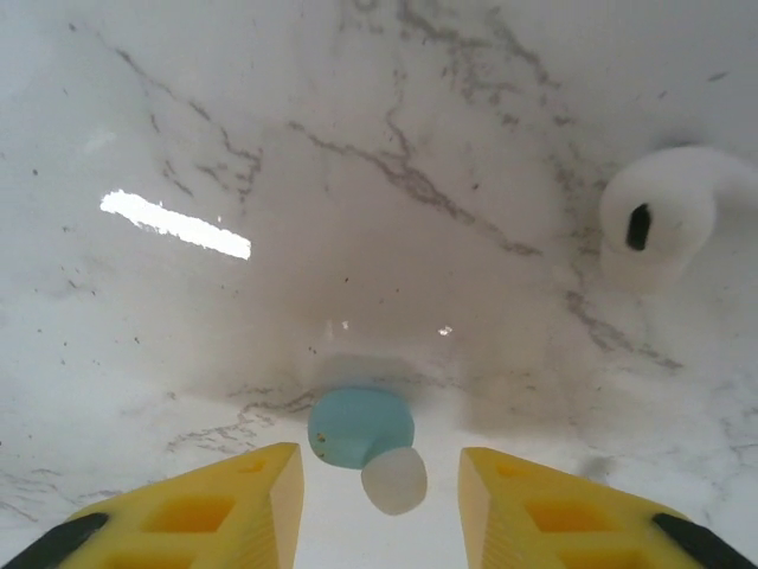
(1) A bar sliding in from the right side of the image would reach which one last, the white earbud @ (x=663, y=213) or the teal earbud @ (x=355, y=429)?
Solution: the teal earbud
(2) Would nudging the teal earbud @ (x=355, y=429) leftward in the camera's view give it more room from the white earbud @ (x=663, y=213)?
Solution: yes
